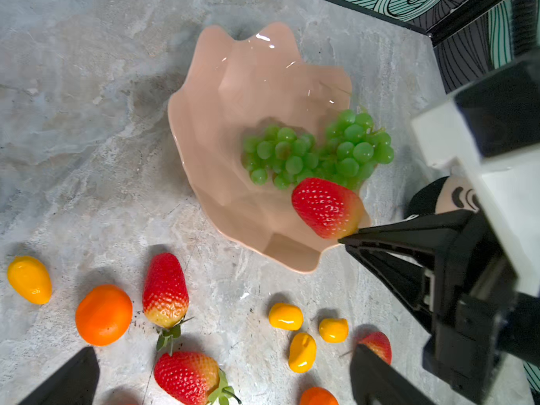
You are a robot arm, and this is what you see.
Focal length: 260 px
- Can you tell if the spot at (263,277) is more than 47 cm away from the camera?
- No
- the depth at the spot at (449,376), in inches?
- 6.4 in
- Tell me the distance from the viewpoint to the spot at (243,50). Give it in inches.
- 11.6 in
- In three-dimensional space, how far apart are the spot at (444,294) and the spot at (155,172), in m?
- 0.244 m
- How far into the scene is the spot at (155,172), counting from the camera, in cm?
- 25.8 cm
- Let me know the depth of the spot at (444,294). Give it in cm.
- 16.1 cm
